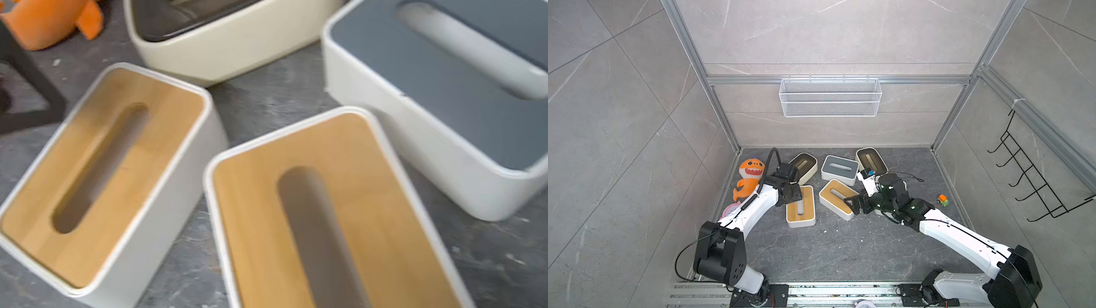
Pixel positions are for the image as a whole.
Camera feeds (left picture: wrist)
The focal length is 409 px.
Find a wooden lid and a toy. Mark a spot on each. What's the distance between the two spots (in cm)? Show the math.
Wooden lid: at (137, 183), depth ≈ 31.5 cm
Toy: at (48, 7), depth ≈ 47.8 cm
Gap across the image ≈ 23.9 cm
Depth gap = 47.8 - 31.5 = 16.3 cm
Distance = sqrt(gap across the image^2 + depth gap^2) = sqrt(23.9^2 + 16.3^2) = 28.9 cm
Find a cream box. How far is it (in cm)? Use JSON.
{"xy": [232, 52], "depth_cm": 37.1}
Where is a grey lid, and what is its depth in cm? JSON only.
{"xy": [484, 108], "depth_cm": 25.8}
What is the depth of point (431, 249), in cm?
23.3
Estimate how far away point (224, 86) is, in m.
0.410
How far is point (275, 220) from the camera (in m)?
0.269
